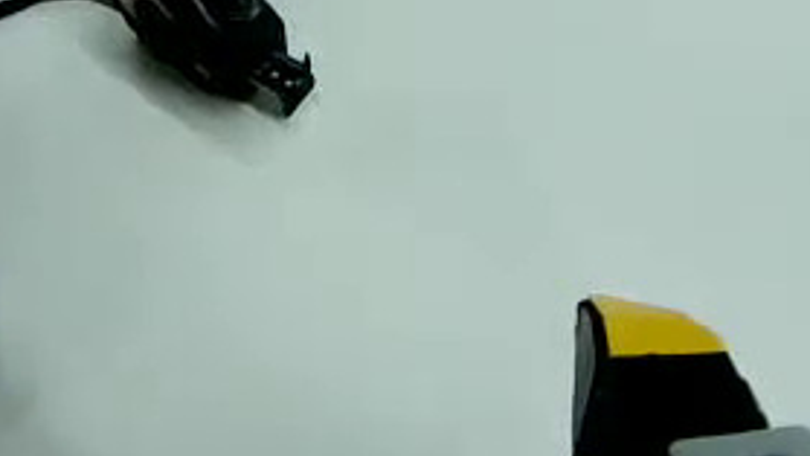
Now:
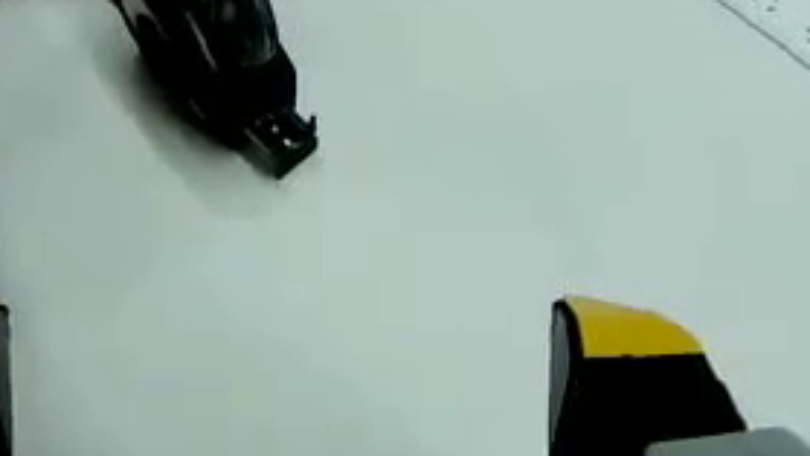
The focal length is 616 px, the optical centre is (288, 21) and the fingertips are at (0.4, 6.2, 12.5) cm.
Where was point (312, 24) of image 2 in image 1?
out of view
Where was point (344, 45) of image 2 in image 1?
out of view
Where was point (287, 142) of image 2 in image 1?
[288, 83]
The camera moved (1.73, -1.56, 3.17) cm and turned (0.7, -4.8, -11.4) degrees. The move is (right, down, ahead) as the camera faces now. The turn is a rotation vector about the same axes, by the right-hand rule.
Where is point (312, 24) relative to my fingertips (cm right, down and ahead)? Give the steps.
In image 1: out of view, so can't triangulate
Depth by eye ~ 31.3 cm
Right of the camera = (x - centre x) * depth / focal length = (312 - 288) * 31.3 / 616 = 1.2 cm
Down from the camera = (y - centre y) * depth / focal length = (24 - 21) * 31.3 / 616 = 0.2 cm
From the fingertips = (right, down, depth) - fingertips = (1.2, 0.2, 31.3) - (0.4, 6.2, 12.5) = (0.8, -6.0, 18.8) cm
Would the fingertips close on that exact spot? no
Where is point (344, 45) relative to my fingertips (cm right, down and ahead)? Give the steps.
In image 1: out of view, so can't triangulate
Depth by eye ~ 30.2 cm
Right of the camera = (x - centre x) * depth / focal length = (344 - 288) * 30.2 / 616 = 2.7 cm
Down from the camera = (y - centre y) * depth / focal length = (45 - 21) * 30.2 / 616 = 1.2 cm
From the fingertips = (right, down, depth) - fingertips = (2.7, 1.2, 30.2) - (0.4, 6.2, 12.5) = (2.3, -5.0, 17.7) cm
Would the fingertips close on that exact spot? no
